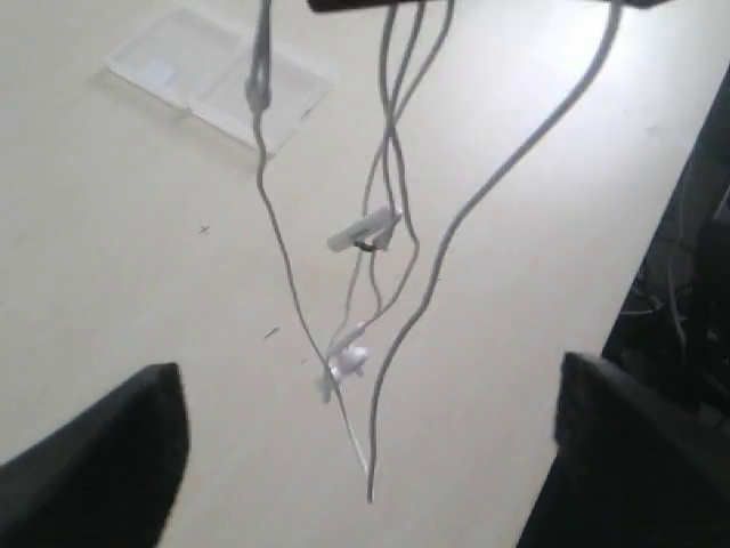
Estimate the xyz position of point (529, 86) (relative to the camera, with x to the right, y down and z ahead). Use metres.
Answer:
(0.170, -0.165, 0.576)

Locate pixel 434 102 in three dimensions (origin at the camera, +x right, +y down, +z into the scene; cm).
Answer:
(7.0, -14.4, 55.4)

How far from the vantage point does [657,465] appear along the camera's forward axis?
83 millimetres

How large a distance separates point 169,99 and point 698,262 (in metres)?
0.519

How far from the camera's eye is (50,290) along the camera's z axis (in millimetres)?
425

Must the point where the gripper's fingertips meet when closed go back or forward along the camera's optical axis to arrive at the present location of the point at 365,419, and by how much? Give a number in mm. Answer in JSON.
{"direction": "forward", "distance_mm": 279}

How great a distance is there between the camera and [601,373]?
0.104 meters

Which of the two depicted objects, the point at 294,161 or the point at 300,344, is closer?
the point at 300,344

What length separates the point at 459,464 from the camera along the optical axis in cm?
39.0

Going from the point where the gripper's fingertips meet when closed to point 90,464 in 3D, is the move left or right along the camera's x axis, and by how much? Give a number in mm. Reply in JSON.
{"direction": "left", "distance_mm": 41}

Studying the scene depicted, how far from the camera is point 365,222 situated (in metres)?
0.479

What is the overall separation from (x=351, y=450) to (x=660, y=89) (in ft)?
1.585

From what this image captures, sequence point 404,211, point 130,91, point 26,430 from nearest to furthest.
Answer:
point 26,430, point 404,211, point 130,91

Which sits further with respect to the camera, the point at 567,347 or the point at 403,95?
the point at 403,95

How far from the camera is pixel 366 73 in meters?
0.565

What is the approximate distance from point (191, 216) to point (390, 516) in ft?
0.905

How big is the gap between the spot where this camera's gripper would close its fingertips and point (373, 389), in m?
0.299

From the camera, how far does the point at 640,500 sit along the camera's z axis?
0.088 m

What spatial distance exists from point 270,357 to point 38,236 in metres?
0.210

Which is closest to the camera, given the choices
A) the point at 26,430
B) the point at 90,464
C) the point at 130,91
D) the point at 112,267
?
the point at 90,464

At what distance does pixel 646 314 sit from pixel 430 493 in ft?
3.548

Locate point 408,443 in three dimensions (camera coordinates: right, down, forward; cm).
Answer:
(3.2, 13.6, 39.3)

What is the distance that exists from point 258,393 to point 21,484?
1.104ft

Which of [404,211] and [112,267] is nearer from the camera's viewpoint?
[112,267]

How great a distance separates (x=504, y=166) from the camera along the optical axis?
0.518 metres

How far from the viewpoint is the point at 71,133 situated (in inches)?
19.58

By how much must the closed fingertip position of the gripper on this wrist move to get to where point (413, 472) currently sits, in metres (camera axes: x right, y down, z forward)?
(0.033, 0.120, 0.265)
